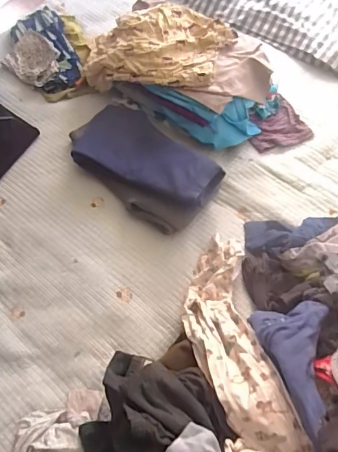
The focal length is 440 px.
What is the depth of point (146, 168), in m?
0.982
